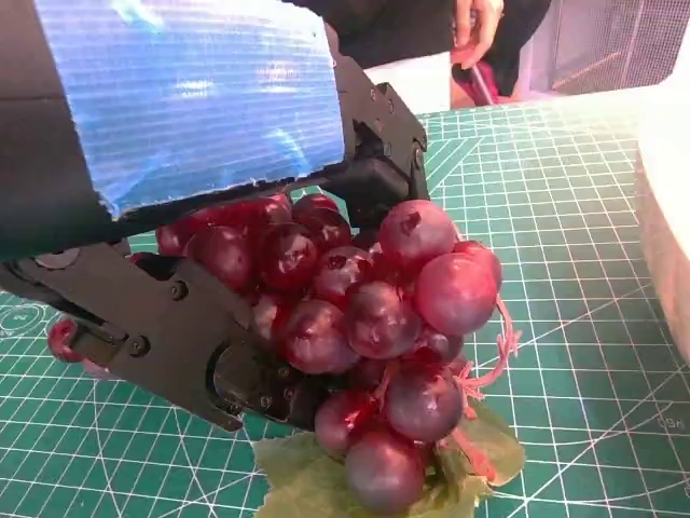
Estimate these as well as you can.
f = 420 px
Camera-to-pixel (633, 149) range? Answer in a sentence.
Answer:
In camera coordinates, pixel (633, 149) has a depth of 20.7 centimetres.
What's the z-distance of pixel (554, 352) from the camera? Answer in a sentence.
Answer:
From where the picture was taken, pixel (554, 352) is about 13.3 centimetres away.
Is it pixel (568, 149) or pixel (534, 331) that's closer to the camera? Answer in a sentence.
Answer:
Weighing pixel (568, 149) against pixel (534, 331) for camera distance, the nearer is pixel (534, 331).
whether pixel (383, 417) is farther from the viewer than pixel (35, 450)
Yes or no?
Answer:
No
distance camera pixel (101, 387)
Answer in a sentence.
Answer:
From the look of it, pixel (101, 387) is 16.0 centimetres from the camera.
